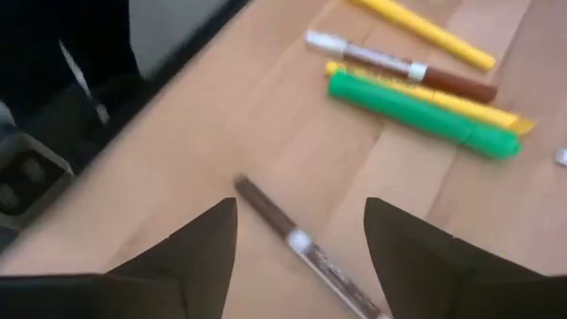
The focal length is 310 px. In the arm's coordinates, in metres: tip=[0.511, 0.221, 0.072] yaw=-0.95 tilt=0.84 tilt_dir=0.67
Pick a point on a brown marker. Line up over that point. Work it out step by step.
Brown marker: at (306, 250)
Where the gripper would land: (300, 249)
Offset right in the image ≈ 0.003 m
Offset up in the image ≈ 0.000 m
Image right, in the arm's axes = (cos(yaw), sin(yaw)) = (cos(-0.95), sin(-0.95)) = (0.582, -0.813)
Image up, in the arm's axes = (-sin(yaw), cos(yaw)) = (0.813, 0.582)
Move = offset right · image right + offset up · image up = 0.003 · (0.582, -0.813) + 0.000 · (0.813, 0.582) = (0.002, -0.002) m
Target = tip + move = (0.511, 0.221) + (0.002, -0.002) = (0.513, 0.219) m
Distance to move = √(0.002² + (-0.002)²) = 0.003 m
Lined up already (within 0.02 m)? 0.003 < 0.02, so yes
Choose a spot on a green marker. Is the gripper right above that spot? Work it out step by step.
Green marker: at (421, 119)
Where the gripper would land: (300, 249)
Offset right in the image ≈ 0.079 m
Offset up in the image ≈ 0.080 m
Image right, in the arm's axes = (cos(yaw), sin(yaw)) = (cos(-0.95), sin(-0.95)) = (0.582, -0.813)
Image up, in the arm's axes = (-sin(yaw), cos(yaw)) = (0.813, 0.582)
Move = offset right · image right + offset up · image up = 0.079 · (0.582, -0.813) + 0.080 · (0.813, 0.582) = (0.111, -0.018) m
Target = tip + move = (0.511, 0.221) + (0.111, -0.018) = (0.622, 0.203) m
Distance to move = √(0.111² + (-0.018)²) = 0.112 m
Lined up (within 0.02 m)? 0.112 ≥ 0.02, so no
